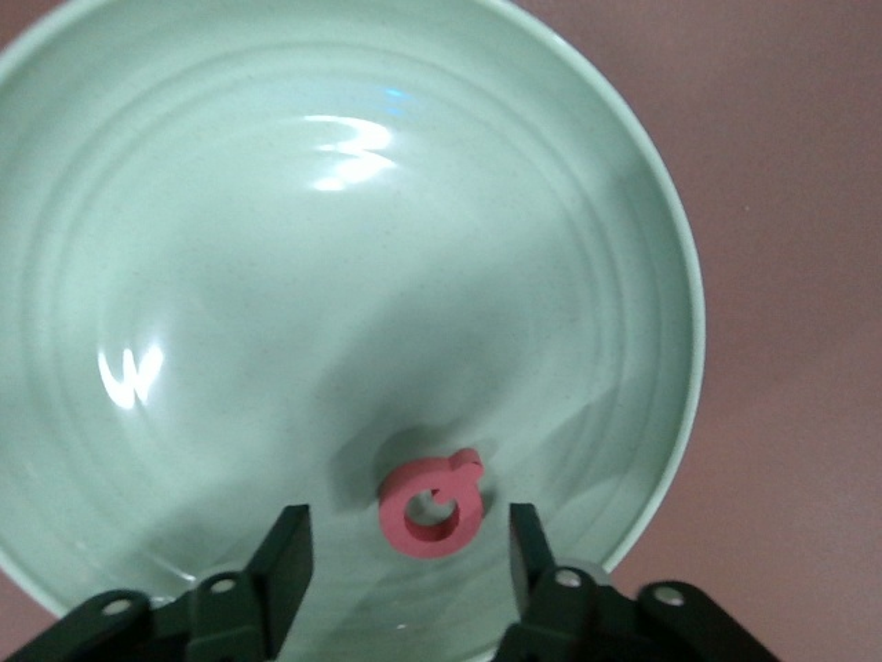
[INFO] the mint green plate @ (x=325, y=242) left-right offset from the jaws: Left 22 millimeters
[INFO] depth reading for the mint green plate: 148 millimeters
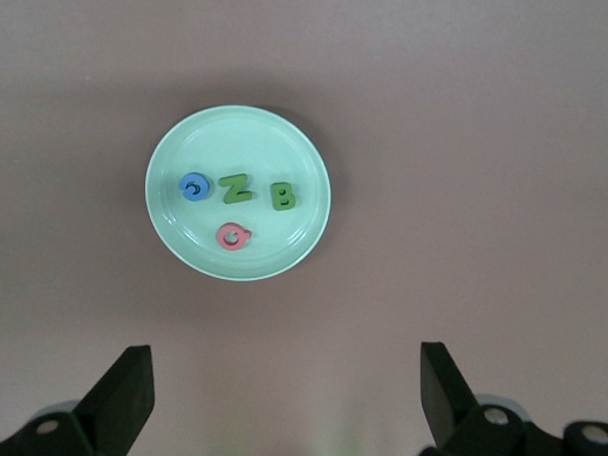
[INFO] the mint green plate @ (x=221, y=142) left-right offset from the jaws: Left 88 millimeters
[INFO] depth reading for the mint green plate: 489 millimeters
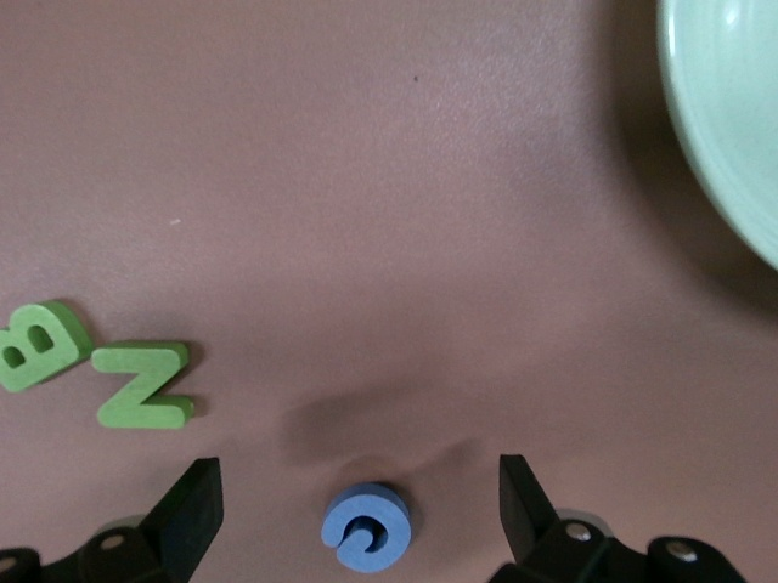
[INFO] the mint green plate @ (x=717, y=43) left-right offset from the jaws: Right 112 millimeters
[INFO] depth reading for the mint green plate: 145 millimeters
